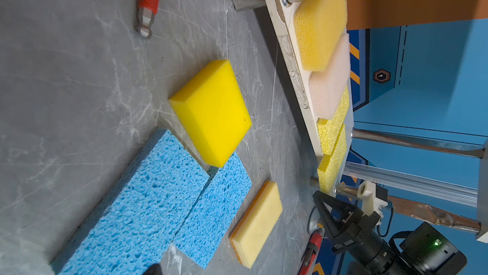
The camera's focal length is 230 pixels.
Query: Is the bright yellow sponge located at 328,126 closer to the image's left edge than to its right edge?
Result: no
Query: If the bright yellow sponge located at 328,126 is pushed straight away from the yellow foam sponge located at 207,104, which way does the bright yellow sponge located at 328,126 slide in the image, right or left?
Result: right
